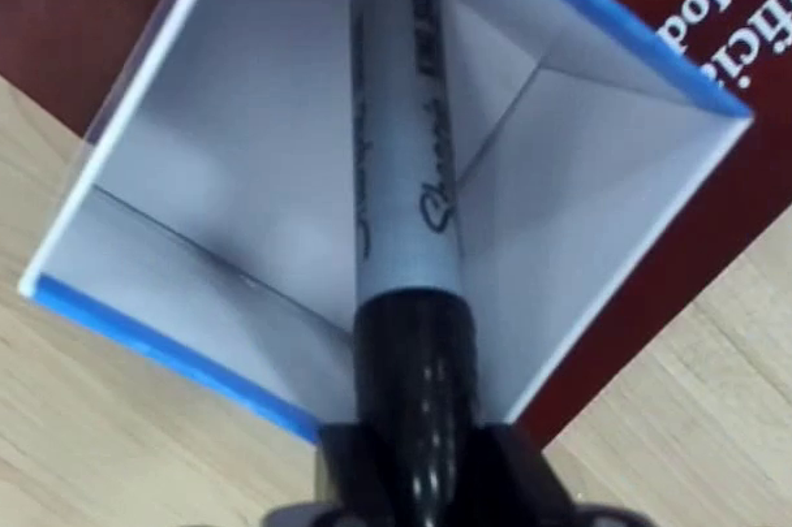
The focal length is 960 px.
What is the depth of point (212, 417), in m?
0.314
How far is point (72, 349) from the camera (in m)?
0.300
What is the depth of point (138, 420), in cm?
31.2
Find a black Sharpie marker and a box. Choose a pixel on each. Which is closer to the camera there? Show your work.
Black Sharpie marker: pixel (413, 325), depth ≈ 17.1 cm
Box: pixel (205, 221), depth ≈ 25.2 cm
Compare the depths: 17.1 < 25.2
Answer: black Sharpie marker
